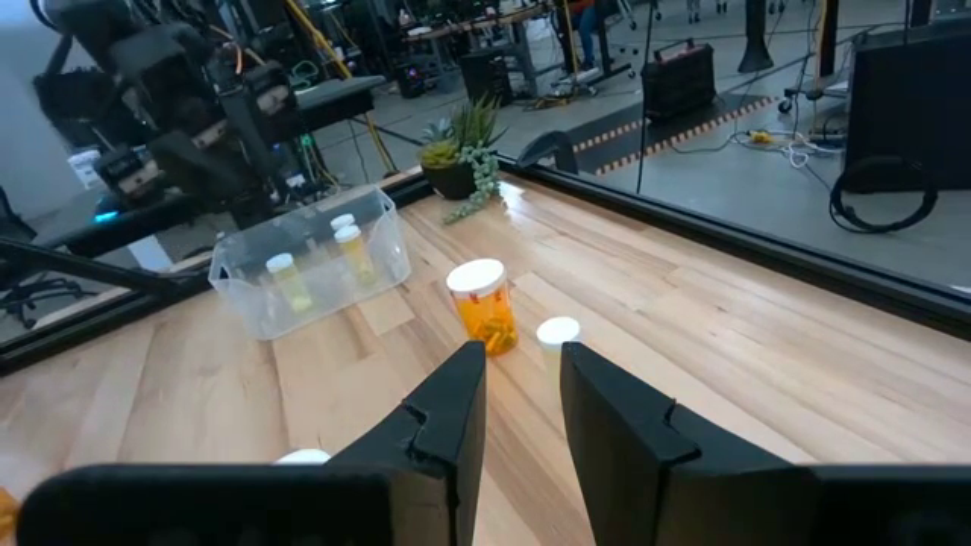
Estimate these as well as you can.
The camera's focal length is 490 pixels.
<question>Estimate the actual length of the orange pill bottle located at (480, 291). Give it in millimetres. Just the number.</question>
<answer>75</answer>
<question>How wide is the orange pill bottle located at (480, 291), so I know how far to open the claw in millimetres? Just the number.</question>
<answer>41</answer>
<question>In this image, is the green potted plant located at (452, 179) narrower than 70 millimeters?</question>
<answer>yes</answer>
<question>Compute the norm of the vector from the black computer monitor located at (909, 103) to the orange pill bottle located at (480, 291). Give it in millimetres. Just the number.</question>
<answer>2143</answer>
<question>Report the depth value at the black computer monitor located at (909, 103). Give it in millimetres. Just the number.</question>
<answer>1736</answer>
